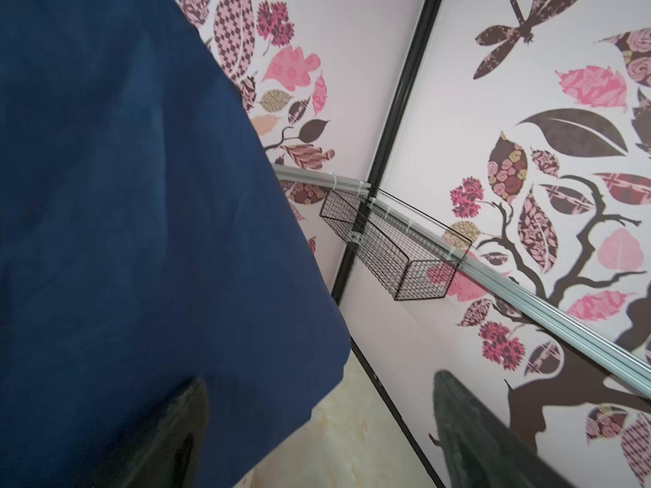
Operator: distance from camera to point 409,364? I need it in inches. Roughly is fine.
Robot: Relative to the camera, point 409,364 sits at a depth of 29 inches.
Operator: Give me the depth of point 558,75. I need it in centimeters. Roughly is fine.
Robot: Point 558,75 is at a depth of 47 centimeters.
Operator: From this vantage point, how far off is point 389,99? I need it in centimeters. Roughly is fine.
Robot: In camera coordinates, point 389,99 has a depth of 77 centimeters.
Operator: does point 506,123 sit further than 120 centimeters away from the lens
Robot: no
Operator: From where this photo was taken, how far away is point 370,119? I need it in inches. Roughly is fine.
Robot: In camera coordinates, point 370,119 has a depth of 30 inches.
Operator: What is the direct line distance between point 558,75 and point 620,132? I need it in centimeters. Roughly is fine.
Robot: The distance separating point 558,75 and point 620,132 is roughly 14 centimeters.
